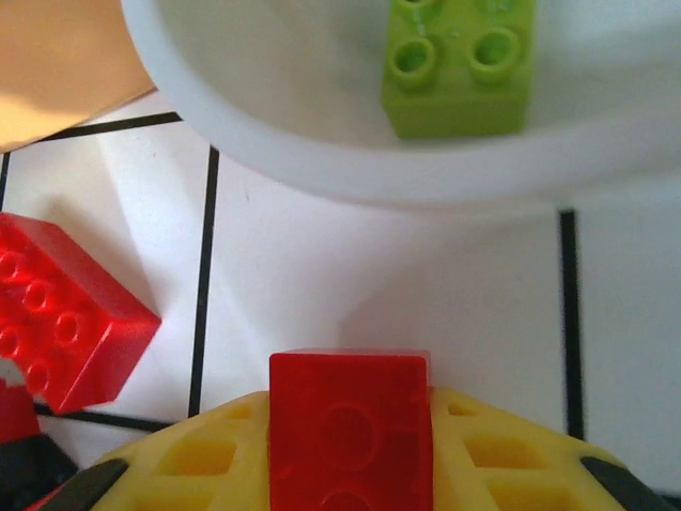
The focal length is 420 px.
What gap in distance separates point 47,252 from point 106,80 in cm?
5.5

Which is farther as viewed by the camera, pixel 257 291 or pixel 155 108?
pixel 155 108

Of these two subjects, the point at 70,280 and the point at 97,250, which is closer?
the point at 70,280

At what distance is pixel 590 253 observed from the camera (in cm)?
9.5

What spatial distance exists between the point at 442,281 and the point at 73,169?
5.44 inches

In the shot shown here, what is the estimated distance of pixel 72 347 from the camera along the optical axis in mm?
113

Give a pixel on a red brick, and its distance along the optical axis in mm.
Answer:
(350, 409), 80 mm

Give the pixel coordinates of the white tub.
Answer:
(320, 159)

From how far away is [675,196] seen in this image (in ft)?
0.300

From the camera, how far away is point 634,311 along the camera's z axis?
91 millimetres

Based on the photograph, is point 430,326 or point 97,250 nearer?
point 430,326

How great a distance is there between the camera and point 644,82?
0.312 feet

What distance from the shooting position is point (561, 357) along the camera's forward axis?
9.4 centimetres

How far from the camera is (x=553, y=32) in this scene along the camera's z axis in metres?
0.103

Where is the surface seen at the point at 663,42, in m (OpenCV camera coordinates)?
(0.073, -0.048, 0.095)

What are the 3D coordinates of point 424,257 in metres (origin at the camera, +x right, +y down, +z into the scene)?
(0.021, 0.000, 0.107)

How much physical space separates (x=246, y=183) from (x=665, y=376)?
11.5 centimetres

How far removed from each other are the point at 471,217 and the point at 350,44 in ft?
0.196

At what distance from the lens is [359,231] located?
0.374ft
